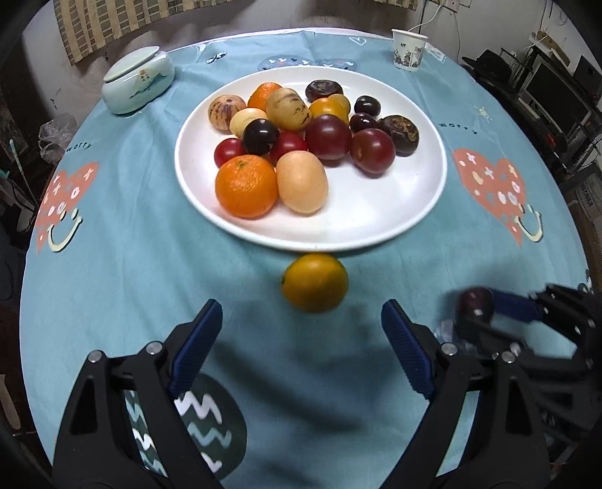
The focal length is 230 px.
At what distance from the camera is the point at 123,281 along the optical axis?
0.489 ft

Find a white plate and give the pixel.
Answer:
(376,230)

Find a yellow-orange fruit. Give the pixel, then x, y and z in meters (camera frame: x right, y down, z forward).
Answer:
(314, 282), at (0.008, 0.025, 0.129)

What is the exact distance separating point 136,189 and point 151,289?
11.1 cm

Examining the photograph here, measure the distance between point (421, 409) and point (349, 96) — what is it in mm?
327

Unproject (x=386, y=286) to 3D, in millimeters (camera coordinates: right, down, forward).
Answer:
(62, 35, 159)

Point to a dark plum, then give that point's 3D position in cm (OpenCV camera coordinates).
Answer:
(476, 303), at (12.0, 4.4, 12.0)

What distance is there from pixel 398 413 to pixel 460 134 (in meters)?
0.336

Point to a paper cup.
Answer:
[408, 49]

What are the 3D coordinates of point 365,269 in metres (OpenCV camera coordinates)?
(0.047, 0.022, 0.164)

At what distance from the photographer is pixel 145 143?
21.7 cm

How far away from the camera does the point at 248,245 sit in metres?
0.167

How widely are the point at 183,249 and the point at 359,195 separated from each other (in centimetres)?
14.8

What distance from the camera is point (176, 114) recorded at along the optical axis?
0.239 metres

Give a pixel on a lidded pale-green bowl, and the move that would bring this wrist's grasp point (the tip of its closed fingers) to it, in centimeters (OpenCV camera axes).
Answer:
(139,85), offset (-24.0, -26.3, 9.2)

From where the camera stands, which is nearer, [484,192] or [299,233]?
[299,233]

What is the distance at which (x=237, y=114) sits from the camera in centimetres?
18.0

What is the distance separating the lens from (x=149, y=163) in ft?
0.666

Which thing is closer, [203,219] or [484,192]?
[203,219]

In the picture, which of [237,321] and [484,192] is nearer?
[237,321]

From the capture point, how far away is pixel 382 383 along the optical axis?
0.129 metres

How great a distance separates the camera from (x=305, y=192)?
5.95 inches
